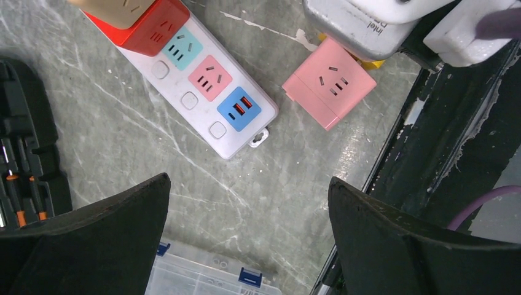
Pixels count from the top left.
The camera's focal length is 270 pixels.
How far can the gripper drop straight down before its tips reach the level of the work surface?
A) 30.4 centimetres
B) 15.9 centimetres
B
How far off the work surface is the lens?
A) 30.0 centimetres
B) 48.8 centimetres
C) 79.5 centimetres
A
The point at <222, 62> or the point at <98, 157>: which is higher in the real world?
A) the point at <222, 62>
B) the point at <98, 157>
A
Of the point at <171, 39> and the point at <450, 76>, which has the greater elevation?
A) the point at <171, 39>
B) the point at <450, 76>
A
